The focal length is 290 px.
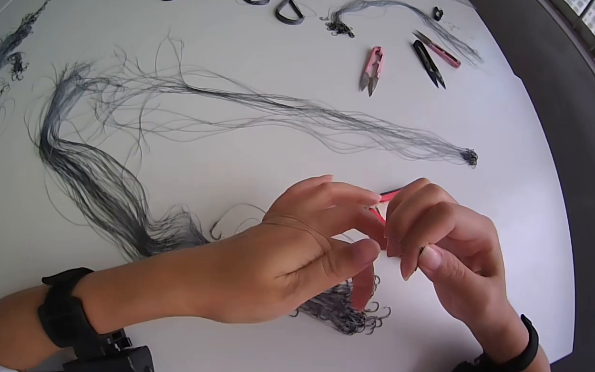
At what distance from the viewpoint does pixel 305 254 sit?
15.0 cm

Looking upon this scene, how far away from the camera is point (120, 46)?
0.966 feet

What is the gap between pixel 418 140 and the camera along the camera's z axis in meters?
0.334

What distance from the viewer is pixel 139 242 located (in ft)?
0.710

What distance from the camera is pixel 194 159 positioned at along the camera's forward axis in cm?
25.8

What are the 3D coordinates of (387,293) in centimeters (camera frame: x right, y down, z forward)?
(8.5, 9.9, 25.0)

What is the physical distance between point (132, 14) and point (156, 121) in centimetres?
21.7

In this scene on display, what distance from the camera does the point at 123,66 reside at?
0.926 feet

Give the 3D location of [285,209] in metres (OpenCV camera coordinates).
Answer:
(-0.008, 0.016, 0.193)

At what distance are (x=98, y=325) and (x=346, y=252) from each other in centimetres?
14.9

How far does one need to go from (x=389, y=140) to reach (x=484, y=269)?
7.93 inches

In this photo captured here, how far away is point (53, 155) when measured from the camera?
22.0 cm

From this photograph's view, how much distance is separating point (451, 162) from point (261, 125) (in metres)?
0.238

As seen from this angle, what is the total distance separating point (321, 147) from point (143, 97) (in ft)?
0.641

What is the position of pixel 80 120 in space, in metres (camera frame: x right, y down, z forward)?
(-0.230, -0.069, 0.244)

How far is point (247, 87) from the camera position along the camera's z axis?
12.01 inches

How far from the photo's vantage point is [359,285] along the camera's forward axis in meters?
0.181
